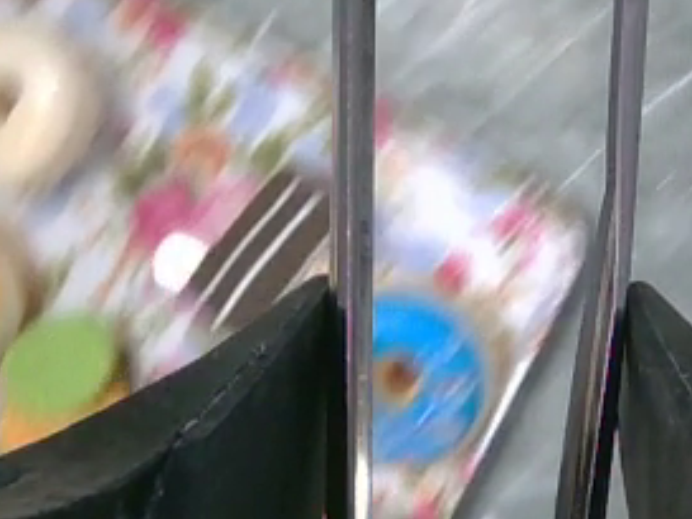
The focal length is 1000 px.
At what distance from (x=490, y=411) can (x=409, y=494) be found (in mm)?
48

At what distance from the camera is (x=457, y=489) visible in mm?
376

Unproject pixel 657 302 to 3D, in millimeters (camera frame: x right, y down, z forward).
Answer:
(41, 6, 128)

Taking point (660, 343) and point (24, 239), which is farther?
point (24, 239)

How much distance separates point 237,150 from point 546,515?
18.8 cm

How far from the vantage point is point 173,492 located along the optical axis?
8.2 centimetres

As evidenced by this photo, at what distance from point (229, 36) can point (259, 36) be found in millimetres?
12

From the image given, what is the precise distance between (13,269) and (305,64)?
0.145 meters

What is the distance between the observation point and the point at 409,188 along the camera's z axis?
1.278 feet

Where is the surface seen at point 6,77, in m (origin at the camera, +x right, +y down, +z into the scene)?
(-0.132, -0.073, 0.413)

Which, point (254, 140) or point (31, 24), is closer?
point (254, 140)

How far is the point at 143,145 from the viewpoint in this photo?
426mm

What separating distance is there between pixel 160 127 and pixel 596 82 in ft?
0.588

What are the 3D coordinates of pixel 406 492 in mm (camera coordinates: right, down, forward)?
(24, 89, 392)

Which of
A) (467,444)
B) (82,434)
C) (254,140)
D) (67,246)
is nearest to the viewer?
(82,434)

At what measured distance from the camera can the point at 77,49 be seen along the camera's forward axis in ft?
1.412

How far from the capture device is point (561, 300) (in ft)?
1.209

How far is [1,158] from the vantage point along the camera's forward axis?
412mm

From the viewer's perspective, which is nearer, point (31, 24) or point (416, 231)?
point (416, 231)

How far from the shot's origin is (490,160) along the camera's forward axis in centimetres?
38.2

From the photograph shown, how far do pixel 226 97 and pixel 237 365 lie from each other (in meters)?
0.315

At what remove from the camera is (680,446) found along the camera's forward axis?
0.291 ft

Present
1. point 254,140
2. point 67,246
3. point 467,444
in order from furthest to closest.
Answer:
point 67,246
point 254,140
point 467,444
